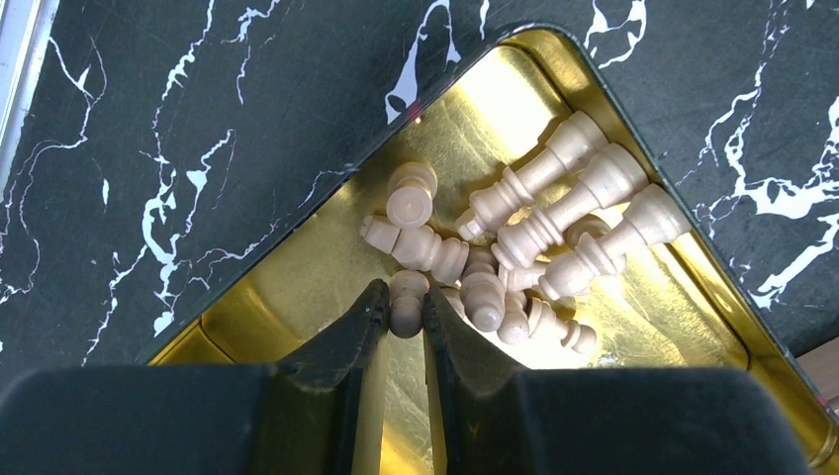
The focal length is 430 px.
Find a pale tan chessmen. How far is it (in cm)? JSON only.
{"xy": [578, 139], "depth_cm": 13.0}
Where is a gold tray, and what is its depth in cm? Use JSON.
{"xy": [671, 317], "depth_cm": 16.7}
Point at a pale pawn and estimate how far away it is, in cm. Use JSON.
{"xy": [409, 282], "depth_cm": 14.5}
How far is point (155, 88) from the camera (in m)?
0.154
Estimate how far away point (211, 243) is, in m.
0.173
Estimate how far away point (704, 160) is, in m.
0.151
